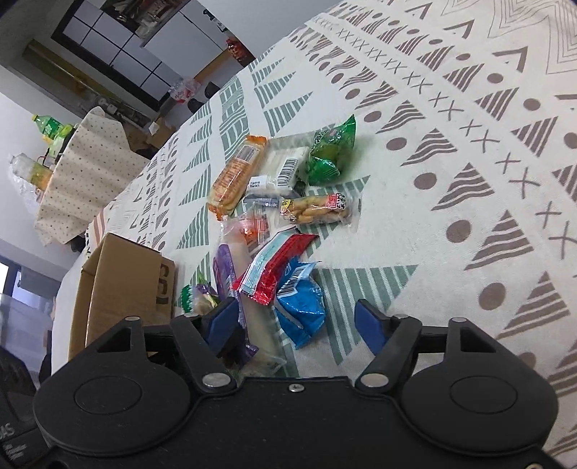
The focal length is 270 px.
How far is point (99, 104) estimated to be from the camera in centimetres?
209.4

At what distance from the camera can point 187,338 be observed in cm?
7.5

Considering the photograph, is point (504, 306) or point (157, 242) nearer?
point (504, 306)

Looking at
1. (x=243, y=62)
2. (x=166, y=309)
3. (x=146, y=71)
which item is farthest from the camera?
(x=146, y=71)

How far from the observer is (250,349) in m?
0.164

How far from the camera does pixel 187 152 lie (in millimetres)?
450

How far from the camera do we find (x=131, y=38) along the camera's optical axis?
1.865 metres

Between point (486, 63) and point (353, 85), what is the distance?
0.476 ft

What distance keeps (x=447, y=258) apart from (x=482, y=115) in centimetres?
11.9

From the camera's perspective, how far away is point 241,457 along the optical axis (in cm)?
3.4

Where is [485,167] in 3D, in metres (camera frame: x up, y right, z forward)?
(0.046, 0.125, 0.141)

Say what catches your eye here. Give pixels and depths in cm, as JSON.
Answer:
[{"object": "box", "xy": [123, 281], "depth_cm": 23.1}, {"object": "dotted cloth", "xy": [79, 170], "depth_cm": 66.8}, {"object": "blue packet", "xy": [301, 307], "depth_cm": 15.7}]

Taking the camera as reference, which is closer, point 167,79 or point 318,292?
point 318,292

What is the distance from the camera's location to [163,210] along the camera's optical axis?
0.404 m

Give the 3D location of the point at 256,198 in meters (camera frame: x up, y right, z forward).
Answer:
(0.036, -0.037, 0.247)

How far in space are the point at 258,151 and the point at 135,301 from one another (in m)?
0.203

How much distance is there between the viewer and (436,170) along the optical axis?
164 mm

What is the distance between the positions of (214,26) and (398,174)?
8.318 feet
